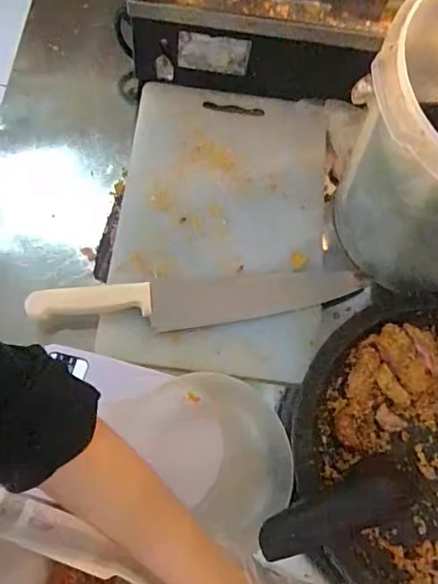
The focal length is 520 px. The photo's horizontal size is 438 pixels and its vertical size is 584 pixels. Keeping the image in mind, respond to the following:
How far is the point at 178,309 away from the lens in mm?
538

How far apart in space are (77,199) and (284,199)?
0.783ft

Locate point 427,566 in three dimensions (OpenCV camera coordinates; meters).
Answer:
(0.176, 0.233, 0.446)

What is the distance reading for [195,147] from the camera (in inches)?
23.85

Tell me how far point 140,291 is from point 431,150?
0.950 feet

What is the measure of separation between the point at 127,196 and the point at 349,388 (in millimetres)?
322

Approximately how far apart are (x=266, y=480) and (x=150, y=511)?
5.71 inches

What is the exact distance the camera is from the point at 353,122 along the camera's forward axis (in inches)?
24.24

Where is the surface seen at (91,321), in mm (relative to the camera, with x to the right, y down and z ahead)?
(-140, 32, 554)

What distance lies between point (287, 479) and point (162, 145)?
39.3cm

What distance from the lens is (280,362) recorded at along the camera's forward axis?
536 mm

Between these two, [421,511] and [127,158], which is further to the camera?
[127,158]

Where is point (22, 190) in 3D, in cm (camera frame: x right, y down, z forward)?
(-23.6, -12.1, 60.7)

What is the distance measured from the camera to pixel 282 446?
0.46m

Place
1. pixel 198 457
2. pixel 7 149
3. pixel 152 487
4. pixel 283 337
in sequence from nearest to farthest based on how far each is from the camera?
pixel 152 487
pixel 198 457
pixel 283 337
pixel 7 149

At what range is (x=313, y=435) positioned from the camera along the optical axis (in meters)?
0.47

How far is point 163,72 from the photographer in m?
0.62

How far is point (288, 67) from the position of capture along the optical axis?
1.987 ft

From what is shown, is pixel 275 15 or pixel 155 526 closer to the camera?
pixel 155 526

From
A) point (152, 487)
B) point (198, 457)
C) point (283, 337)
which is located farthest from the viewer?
point (283, 337)

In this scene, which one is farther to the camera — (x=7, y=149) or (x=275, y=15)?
(x=7, y=149)

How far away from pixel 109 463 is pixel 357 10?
501 mm

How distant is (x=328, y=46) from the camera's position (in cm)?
57.6
